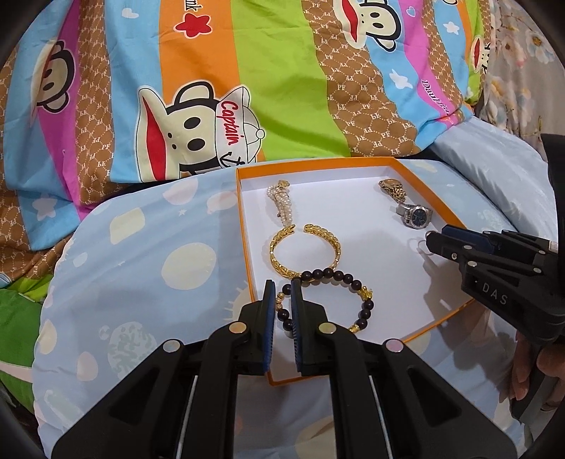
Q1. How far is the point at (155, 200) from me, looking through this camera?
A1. 24 cm

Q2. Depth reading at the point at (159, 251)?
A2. 18 cm

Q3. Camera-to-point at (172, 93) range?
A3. 26 cm

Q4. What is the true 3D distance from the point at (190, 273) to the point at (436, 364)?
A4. 21 cm

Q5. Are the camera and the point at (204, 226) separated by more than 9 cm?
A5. yes

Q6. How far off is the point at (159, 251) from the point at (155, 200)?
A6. 9 cm

